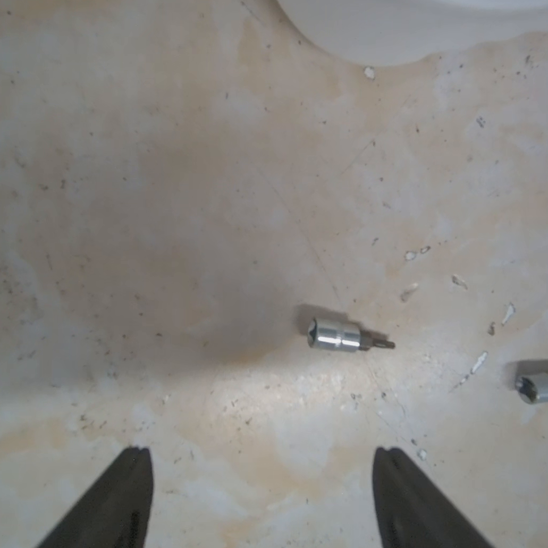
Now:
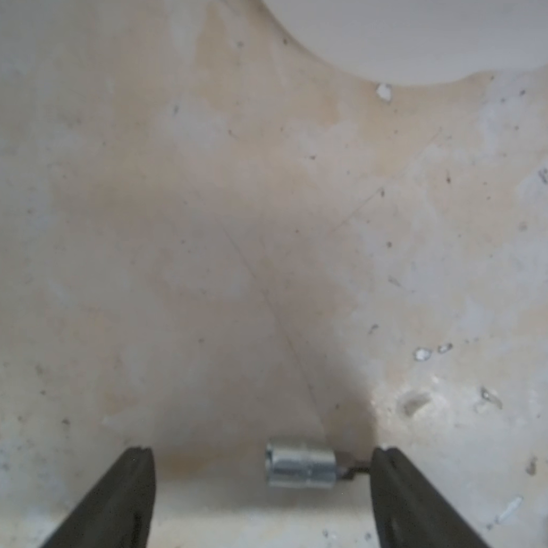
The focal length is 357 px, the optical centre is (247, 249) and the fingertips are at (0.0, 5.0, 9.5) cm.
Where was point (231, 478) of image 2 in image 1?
[284, 363]
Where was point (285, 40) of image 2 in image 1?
[300, 41]
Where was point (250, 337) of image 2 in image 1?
[290, 256]
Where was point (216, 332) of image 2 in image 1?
[265, 255]
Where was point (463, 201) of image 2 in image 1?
[428, 144]
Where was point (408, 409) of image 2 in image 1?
[403, 297]
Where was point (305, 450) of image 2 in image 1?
[339, 326]
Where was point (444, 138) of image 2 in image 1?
[412, 101]
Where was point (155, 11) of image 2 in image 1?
[208, 27]
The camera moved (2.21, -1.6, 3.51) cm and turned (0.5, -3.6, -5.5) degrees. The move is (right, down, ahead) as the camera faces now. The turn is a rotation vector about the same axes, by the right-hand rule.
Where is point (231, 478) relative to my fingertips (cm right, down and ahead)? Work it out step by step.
Match in image 1: (284, 363)
Lens distortion: small
With the camera's turn undone = (284, 363) rotated by (-0.5, 3.6, 5.5) degrees = (296, 371)
Disparity in y = 371 − 478 = -107 px
Pixels from centre = 371 − 249 = 122 px
Depth = (focal length × move down − pixels from centre × move ahead) / disparity = (357 × (-1.6) − 122 × 3.51) / (-107) = (-571.2 − 428.22) / (-107) = -999.42 / (-107) = 9.3 cm
Right of the camera ≈ -0.4 cm
Down from the camera ≈ 5.6 cm
From the fingertips = (right, down, depth) − fingertips = (-0.4, 5.6, 9.3) − (0.0, 5.0, 9.5) = (-0.4, 0.6, -0.2) cm
Is that point where the fingertips would close? yes
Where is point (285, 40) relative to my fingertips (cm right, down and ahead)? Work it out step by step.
Match in image 1: (300, 41)
Lens distortion: small
With the camera's turn undone = (300, 41) rotated by (-0.5, 3.6, 5.5) degrees = (343, 50)
Disparity in x = 343 − 285 = 58 px
Pixels from centre = 343 − 247 = 96 px
Depth = (focal length × move right − pixels from centre × move ahead) / disparity = (357 × 2.21 − 96 × 3.51) / 58 = (788.97 − 336.96) / 58 = 452.01 / 58 = 7.8 cm
Right of the camera ≈ 0.8 cm
Down from the camera ≈ -4.3 cm
From the fingertips = (right, down, depth) − fingertips = (0.8, -4.3, 7.8) − (0.0, 5.0, 9.5) = (0.8, -9.3, -1.7) cm
Is that point where the fingertips would close? no
